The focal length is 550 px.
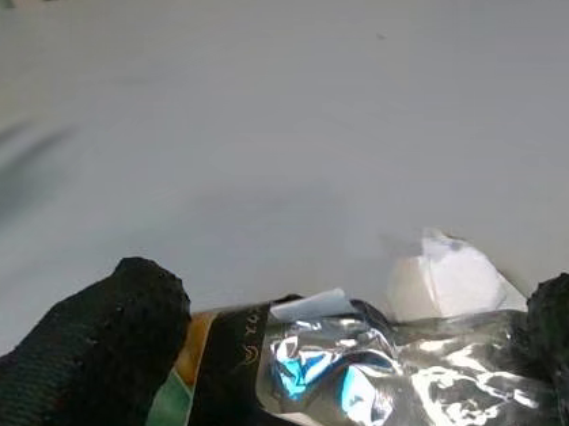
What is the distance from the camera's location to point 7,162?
271mm

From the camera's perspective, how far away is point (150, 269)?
0.095 metres

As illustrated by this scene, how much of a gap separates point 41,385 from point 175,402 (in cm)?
3.4

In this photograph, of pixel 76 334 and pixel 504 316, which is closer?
pixel 76 334

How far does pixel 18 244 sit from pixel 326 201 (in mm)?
117

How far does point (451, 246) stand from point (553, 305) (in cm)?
4.1

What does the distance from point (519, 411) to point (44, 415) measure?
2.71 inches

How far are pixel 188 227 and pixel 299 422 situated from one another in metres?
0.105

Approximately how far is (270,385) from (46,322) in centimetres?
4.1

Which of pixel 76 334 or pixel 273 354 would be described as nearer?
pixel 76 334

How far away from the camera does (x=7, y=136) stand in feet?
0.966

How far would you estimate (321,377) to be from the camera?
97 millimetres

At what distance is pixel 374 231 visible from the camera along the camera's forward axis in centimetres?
16.1

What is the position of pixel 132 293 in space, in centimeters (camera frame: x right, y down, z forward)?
(-2.2, 1.2, 8.2)

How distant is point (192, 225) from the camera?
0.617ft

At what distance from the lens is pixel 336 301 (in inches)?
4.57

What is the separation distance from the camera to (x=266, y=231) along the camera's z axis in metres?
0.175

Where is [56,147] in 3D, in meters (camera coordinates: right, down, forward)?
(-0.107, -0.031, 0.268)

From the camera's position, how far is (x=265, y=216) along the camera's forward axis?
181 mm

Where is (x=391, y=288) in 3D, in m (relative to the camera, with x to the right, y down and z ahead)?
(0.026, 0.018, 0.132)
